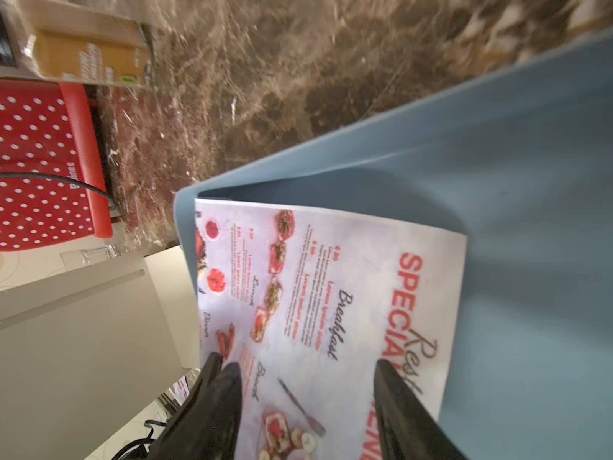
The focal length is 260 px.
1. Give the distance from the end effector fingertips to the menu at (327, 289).
Close to 0.038 meters.
